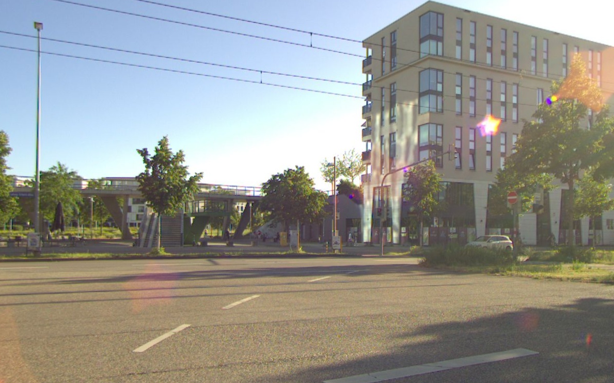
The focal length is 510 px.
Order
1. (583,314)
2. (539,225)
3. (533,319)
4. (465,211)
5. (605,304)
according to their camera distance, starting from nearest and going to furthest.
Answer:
(533,319) → (583,314) → (605,304) → (465,211) → (539,225)

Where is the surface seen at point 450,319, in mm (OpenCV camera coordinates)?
(2160, 1864, 7652)

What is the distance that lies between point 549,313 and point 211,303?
18.4 feet

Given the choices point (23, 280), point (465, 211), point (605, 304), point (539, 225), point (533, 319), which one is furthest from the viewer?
point (539, 225)

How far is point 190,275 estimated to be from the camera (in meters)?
13.2

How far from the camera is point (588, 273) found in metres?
14.6

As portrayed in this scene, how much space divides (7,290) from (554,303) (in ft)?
34.3

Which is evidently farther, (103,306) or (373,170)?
(373,170)

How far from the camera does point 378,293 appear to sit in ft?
33.5

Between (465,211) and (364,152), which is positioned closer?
(465,211)

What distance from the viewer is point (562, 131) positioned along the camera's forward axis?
27.5 metres

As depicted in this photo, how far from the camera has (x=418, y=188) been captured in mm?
36634

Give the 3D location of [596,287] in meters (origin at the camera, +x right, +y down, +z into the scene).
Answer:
(6.78, 2.18, 12.02)

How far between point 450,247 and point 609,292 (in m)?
9.03

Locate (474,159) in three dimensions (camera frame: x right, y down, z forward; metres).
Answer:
(18.69, -3.39, 57.77)

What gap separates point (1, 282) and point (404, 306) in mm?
8610

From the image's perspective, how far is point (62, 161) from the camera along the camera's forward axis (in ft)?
180

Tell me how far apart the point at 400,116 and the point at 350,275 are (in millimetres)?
47380

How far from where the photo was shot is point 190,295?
9359 mm

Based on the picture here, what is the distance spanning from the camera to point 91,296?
355 inches

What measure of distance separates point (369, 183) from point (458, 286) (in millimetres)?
52671

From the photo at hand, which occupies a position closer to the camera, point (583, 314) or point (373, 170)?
point (583, 314)

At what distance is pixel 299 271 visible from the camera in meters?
14.5
